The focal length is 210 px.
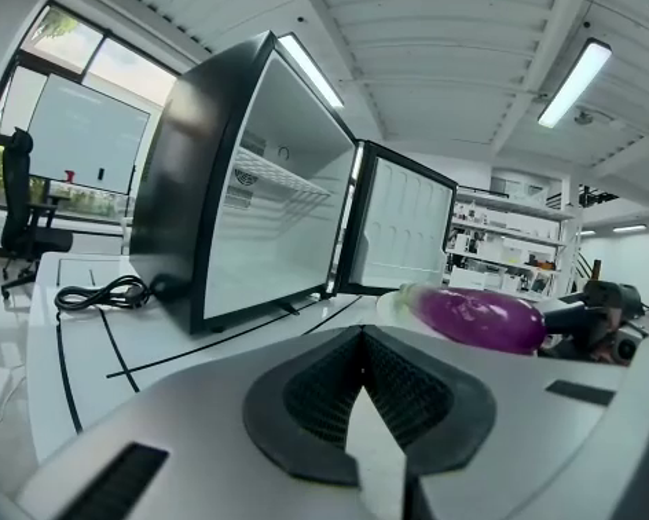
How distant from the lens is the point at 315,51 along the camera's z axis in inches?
63.49

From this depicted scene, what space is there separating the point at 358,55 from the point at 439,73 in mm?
931

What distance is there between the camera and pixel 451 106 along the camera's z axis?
191.9cm

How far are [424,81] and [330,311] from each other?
258.1 cm

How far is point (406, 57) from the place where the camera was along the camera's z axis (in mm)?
1401

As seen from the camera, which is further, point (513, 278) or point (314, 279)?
point (513, 278)

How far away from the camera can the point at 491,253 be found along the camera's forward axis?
7.730 feet

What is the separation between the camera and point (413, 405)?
73 millimetres

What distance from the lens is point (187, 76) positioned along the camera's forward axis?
0.309 m

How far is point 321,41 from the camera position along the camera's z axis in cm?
144.1

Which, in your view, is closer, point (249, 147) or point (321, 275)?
point (249, 147)

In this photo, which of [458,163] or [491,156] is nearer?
[491,156]

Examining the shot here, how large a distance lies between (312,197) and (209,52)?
3230 mm

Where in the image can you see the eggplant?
(480,321)

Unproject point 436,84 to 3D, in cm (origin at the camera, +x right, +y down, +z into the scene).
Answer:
(123.1, -198.2, 162.1)

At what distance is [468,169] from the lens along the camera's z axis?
3.120 m

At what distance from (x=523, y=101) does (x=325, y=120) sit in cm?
249.9

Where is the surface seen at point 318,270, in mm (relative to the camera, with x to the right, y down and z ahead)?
(-19, 31, 620)
